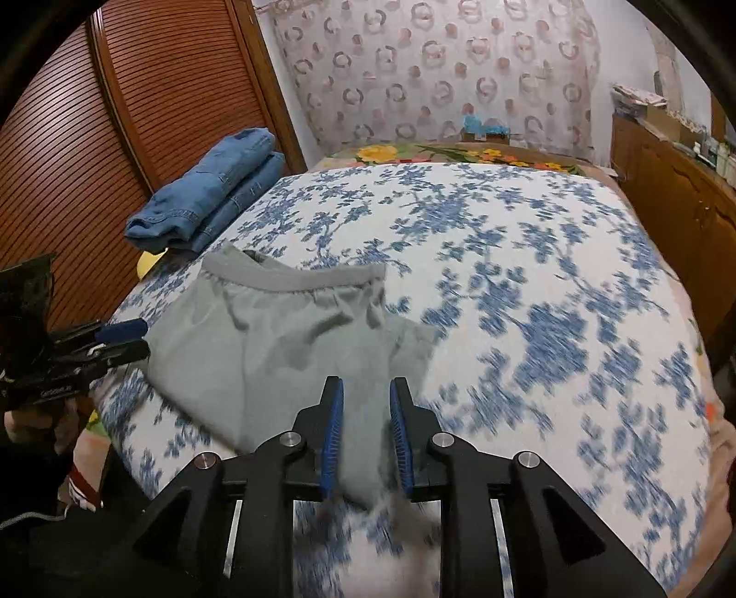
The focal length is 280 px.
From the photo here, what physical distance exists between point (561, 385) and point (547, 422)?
2.5 centimetres

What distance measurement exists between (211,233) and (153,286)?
120 millimetres

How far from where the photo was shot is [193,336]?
0.217m

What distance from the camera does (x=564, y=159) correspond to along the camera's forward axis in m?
0.960

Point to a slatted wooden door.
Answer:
(137, 115)

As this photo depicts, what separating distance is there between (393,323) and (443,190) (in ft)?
0.666

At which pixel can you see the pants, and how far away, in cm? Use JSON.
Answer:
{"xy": [280, 345], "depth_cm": 18.5}

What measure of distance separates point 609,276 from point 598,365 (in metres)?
0.093

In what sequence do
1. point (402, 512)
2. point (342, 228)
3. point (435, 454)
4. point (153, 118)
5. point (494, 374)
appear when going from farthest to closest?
point (153, 118)
point (342, 228)
point (494, 374)
point (402, 512)
point (435, 454)

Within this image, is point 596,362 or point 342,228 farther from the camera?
point 342,228

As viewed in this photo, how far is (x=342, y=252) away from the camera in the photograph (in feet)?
0.867

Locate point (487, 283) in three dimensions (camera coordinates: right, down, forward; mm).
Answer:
(89, -22, 200)

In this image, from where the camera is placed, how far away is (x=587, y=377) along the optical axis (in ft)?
0.439

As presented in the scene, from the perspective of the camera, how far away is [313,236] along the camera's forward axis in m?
0.298

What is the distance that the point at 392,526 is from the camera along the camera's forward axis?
0.371 ft

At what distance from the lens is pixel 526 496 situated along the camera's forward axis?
54mm

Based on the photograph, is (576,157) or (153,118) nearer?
(153,118)

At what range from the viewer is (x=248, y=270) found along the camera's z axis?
0.805ft

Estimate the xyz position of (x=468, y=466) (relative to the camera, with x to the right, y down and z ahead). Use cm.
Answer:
(2.8, 4.1, 6.7)
